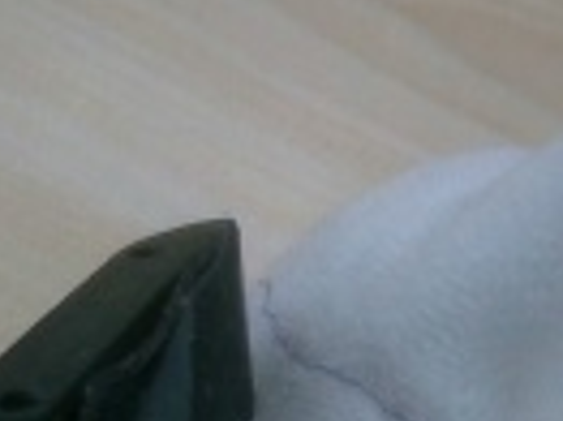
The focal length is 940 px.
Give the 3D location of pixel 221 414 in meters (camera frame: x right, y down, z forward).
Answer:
(-0.005, 0.019, 0.092)

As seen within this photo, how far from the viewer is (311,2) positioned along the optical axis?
0.632 ft

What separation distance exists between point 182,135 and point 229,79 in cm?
1.4

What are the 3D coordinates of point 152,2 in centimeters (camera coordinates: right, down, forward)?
(-2.5, -4.2, 20.1)

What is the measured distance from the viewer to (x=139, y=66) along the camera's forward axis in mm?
195

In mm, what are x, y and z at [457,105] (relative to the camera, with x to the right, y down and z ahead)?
(34, -20, 175)

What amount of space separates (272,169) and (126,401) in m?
0.107

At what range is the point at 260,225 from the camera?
175 millimetres

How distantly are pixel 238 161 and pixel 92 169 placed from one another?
0.027m

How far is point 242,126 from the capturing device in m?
0.184

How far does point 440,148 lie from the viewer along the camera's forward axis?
0.567ft

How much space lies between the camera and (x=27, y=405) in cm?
6.9

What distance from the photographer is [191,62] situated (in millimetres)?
193

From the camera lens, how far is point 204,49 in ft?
0.634

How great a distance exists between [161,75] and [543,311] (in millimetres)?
121

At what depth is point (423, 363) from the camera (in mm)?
88
